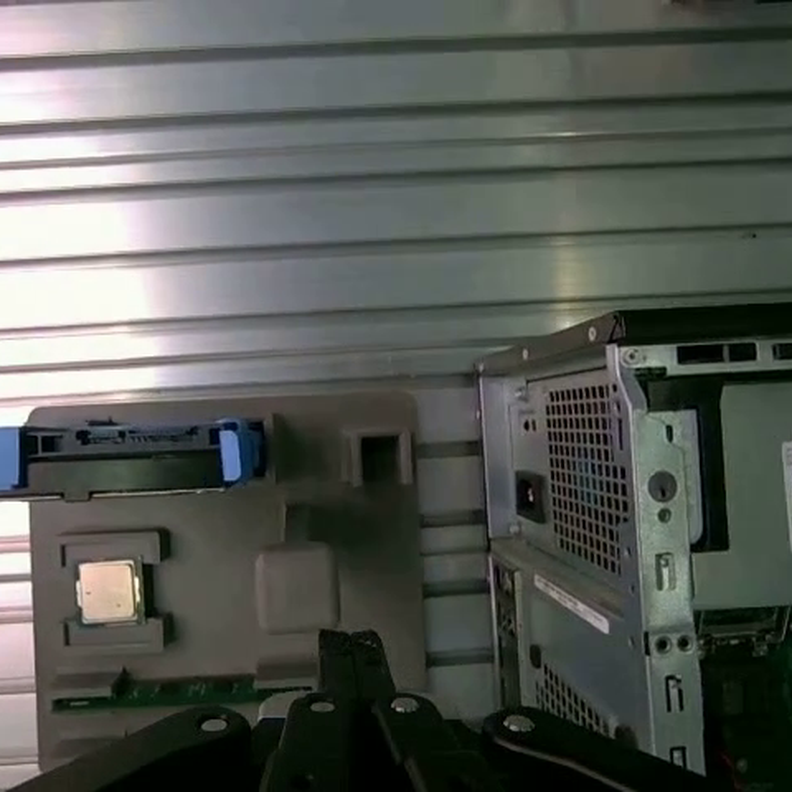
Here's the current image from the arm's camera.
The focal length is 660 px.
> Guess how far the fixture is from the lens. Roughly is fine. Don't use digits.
Fourteen inches
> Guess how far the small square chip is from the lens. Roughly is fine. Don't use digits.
Fourteen inches
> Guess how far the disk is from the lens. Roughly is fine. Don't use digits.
Nine inches
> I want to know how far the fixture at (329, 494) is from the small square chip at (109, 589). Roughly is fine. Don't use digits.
Five inches
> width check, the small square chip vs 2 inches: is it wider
No
